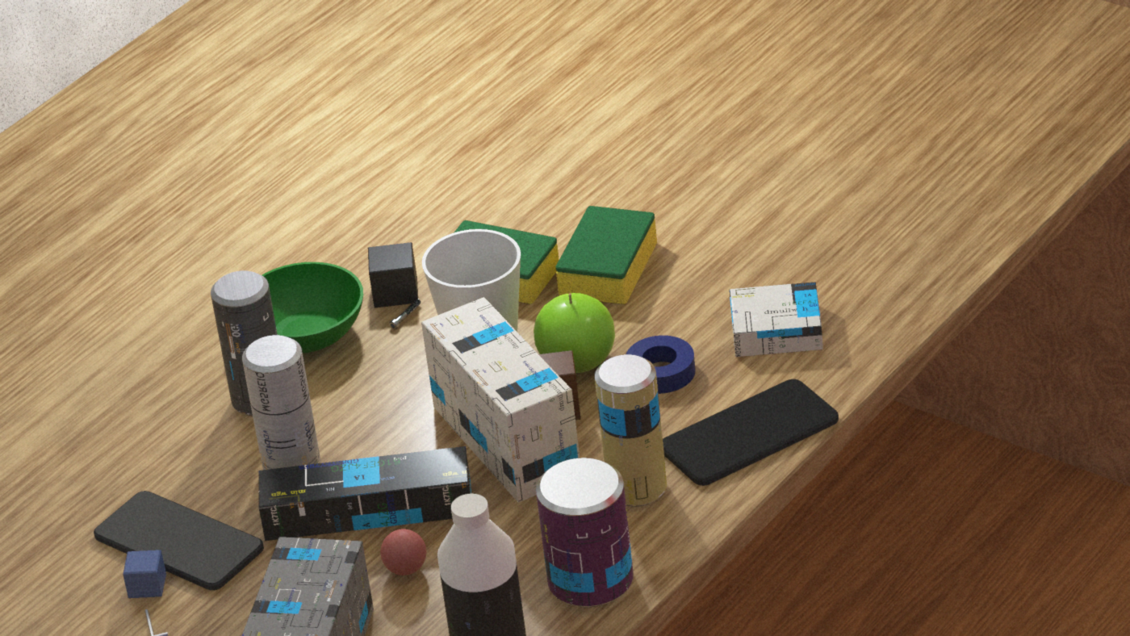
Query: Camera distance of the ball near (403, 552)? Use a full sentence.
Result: The ball near (403, 552) lies at roughly 9.7 ft from the camera.
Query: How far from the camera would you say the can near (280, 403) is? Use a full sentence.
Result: The distance between the camera and the can near (280, 403) comes out to 10.0 ft.
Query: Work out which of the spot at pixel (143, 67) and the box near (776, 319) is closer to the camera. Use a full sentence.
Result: From the camera's viewpoint, the closer of the spot at pixel (143, 67) and the box near (776, 319) is the box near (776, 319).
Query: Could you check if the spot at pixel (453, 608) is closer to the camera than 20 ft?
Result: Yes
